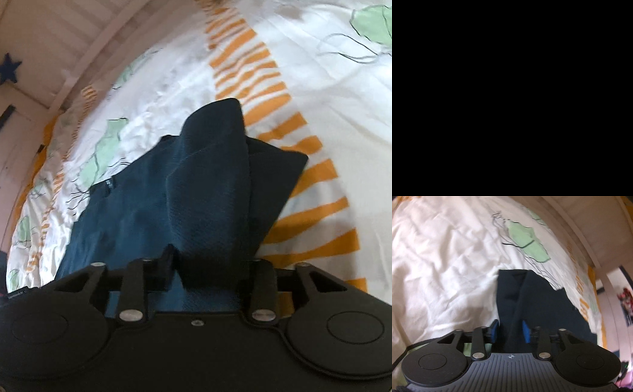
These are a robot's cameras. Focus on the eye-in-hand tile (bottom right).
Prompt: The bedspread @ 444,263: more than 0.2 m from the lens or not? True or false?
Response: False

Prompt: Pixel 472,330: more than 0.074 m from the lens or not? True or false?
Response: True

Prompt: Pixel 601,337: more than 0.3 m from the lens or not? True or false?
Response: True

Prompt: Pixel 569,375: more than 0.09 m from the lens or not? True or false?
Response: False

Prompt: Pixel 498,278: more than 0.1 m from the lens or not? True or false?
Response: True

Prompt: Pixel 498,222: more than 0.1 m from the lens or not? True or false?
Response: True

